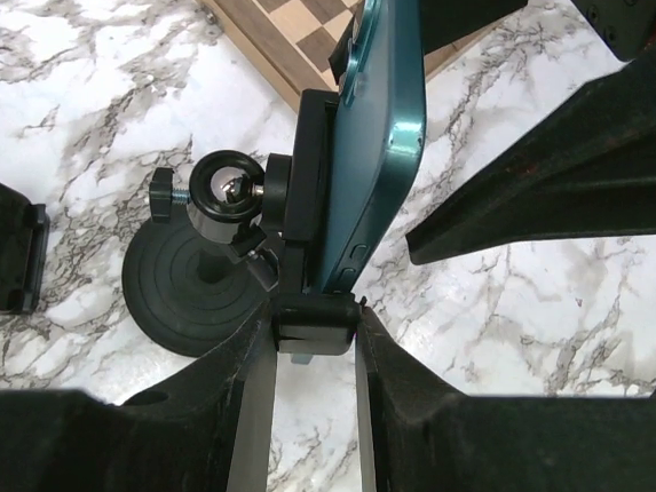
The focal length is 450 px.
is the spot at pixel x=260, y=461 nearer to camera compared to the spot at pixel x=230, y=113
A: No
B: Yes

B

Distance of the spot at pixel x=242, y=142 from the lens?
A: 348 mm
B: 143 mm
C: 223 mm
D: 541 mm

A

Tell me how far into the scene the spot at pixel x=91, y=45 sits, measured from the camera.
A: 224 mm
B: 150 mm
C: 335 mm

C

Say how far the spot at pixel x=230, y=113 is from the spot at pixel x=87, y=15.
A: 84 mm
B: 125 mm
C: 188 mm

B

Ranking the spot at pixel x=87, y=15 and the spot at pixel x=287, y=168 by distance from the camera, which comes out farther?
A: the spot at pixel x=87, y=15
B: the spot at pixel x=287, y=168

A

